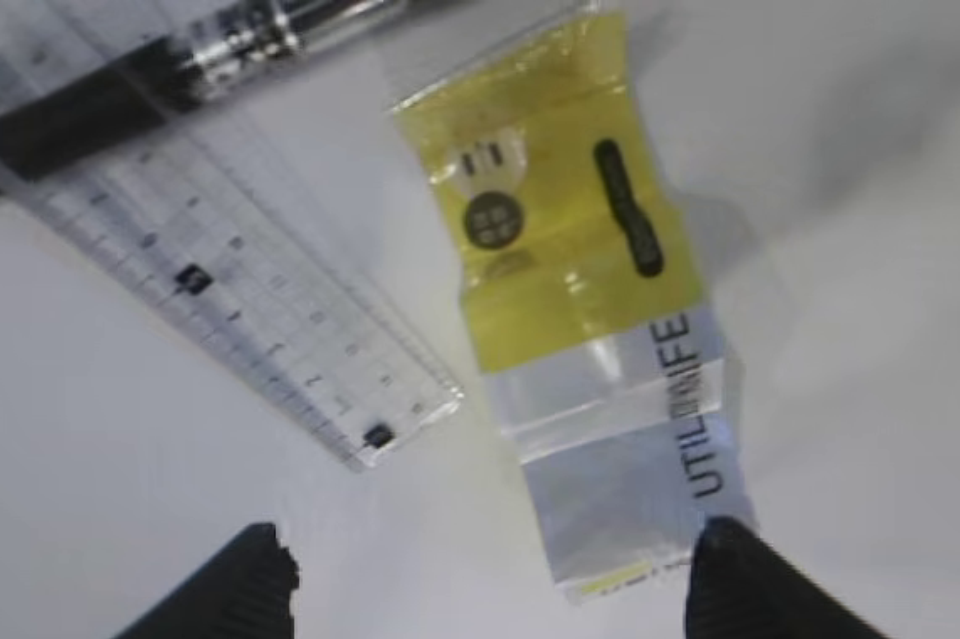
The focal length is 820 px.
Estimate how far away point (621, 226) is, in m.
0.139
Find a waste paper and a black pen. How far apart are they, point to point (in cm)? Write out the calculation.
Waste paper: pixel (590, 318), depth ≈ 13.6 cm
Black pen: pixel (140, 91), depth ≈ 13.0 cm
Difference in the image plane ≈ 7.9 cm
Depth difference = 13.6 − 13.0 = 0.6 cm
Straight-line distance = √(difference in the image plane² + depth difference²) = √(7.9² + 0.6²) = 7.9 cm
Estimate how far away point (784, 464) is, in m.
0.191
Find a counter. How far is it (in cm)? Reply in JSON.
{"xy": [153, 488], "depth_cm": 17.5}
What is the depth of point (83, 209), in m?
0.141
